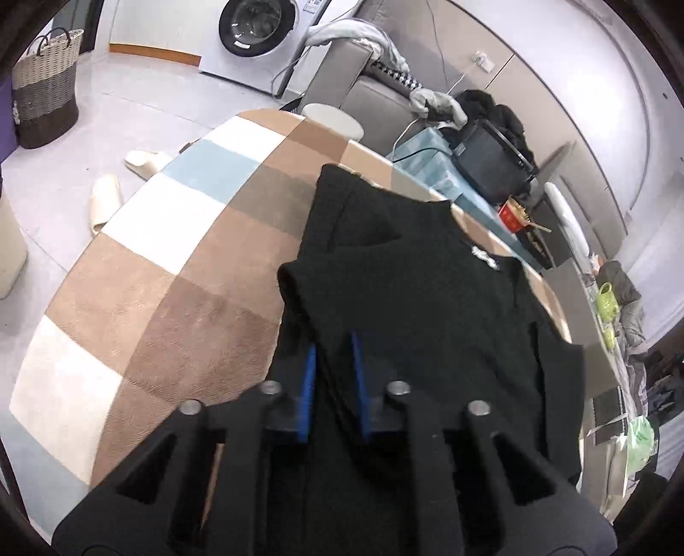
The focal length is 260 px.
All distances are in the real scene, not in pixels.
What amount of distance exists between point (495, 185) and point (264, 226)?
931mm

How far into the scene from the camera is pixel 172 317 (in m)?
0.131

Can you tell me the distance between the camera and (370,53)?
969 millimetres

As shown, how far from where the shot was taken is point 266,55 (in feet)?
4.013

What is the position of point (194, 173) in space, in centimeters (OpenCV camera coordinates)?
(-11.8, -8.1, 19.4)

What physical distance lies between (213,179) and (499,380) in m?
0.317

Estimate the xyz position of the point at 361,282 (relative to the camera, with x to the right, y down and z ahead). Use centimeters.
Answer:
(2.0, 1.0, 17.8)

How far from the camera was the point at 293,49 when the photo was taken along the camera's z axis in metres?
1.184

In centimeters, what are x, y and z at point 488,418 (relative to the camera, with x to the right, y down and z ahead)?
(4.6, 4.4, 5.8)

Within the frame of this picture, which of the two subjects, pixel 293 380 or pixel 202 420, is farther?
pixel 293 380

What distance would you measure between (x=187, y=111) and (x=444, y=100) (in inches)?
53.48

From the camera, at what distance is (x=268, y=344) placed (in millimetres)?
151

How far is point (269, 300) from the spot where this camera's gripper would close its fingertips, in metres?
0.056

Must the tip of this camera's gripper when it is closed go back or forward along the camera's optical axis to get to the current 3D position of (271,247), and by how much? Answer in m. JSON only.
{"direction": "forward", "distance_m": 0.060}

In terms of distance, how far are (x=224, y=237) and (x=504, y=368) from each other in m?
0.273

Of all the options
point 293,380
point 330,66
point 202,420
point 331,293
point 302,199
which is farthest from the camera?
point 330,66

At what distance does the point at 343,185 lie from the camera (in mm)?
237

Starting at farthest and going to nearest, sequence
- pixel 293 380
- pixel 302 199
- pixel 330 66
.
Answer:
pixel 330 66, pixel 302 199, pixel 293 380

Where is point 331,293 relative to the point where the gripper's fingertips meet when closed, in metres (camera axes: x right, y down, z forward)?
(0.000, -0.019, 0.030)

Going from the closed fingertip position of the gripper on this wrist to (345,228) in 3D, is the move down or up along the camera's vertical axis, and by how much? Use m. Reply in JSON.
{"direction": "up", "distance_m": 0.067}

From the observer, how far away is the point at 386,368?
0.301 feet

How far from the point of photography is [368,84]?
1.101 meters

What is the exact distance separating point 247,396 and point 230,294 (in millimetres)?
96

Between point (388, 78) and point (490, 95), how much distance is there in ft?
3.085

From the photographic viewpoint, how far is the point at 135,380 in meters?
0.101

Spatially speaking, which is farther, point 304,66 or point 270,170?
point 304,66

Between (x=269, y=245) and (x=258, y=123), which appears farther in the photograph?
(x=258, y=123)
